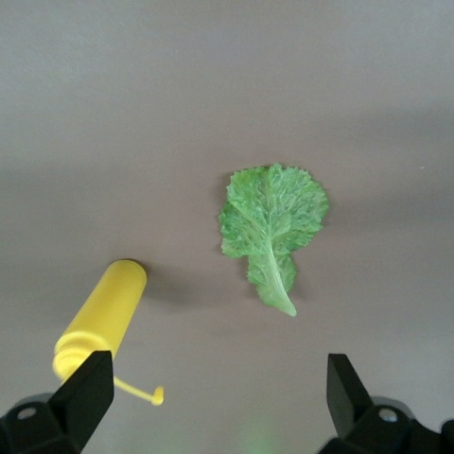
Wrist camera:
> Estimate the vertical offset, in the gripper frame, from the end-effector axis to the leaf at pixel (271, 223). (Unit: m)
up: 0.039 metres
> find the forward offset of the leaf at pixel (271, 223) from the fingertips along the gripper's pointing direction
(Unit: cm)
22.9 centimetres
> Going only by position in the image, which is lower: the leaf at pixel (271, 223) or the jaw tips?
the jaw tips
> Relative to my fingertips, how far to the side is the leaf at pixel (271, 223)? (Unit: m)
right: 0.039 metres
